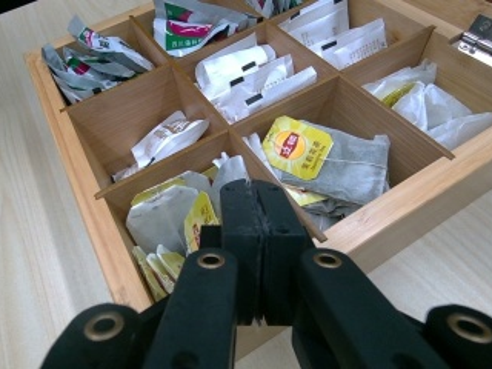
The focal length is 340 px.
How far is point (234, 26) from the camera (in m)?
0.216
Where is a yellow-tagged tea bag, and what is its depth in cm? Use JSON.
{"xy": [156, 288], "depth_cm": 13.4}
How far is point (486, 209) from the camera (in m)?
0.206
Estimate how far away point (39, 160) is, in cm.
27.4
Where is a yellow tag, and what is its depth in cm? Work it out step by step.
Location: (297, 145)
Edge pixels: (268, 134), (323, 160)
Size in pixels = sqrt((323 - 268)^2 + (160 - 134)^2) = 61 px
Real size ≈ 3.1 cm
Distance from the camera = focal length * real size / size in pixels = 340 * 3.1 / 61 = 17.3 cm
